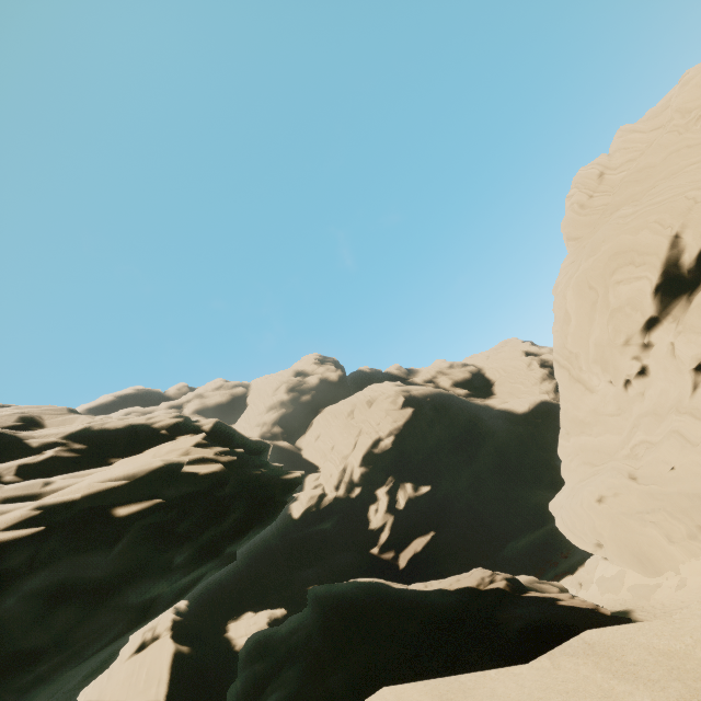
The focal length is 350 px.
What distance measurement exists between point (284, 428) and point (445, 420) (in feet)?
106

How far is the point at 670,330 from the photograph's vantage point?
24531 millimetres

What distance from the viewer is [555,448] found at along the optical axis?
68.5 m

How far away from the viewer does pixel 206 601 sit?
38938 millimetres

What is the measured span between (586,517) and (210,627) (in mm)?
37565

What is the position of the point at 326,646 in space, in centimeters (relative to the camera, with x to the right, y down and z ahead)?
(-114, 1434, 1697)

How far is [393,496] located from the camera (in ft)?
176

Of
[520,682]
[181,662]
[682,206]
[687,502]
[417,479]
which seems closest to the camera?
[520,682]

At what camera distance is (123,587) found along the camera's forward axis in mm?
8594

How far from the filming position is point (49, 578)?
25.4 feet

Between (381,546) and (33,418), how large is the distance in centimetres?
4399

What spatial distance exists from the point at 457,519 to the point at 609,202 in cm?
4538

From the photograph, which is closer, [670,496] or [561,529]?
[670,496]

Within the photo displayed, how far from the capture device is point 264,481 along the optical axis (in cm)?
1174

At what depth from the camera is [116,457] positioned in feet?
45.7

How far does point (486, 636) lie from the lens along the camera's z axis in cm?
1523

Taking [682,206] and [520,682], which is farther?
[682,206]

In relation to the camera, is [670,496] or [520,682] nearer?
[520,682]

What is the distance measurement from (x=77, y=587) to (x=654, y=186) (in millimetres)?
44608

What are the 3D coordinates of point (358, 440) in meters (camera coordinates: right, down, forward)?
(1.39, 15.28, 59.25)

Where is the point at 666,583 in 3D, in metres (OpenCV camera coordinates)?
(20.41, 15.03, 22.64)

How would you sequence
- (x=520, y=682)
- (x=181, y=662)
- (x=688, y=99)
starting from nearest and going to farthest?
(x=520, y=682), (x=181, y=662), (x=688, y=99)

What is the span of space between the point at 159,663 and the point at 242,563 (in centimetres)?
1552
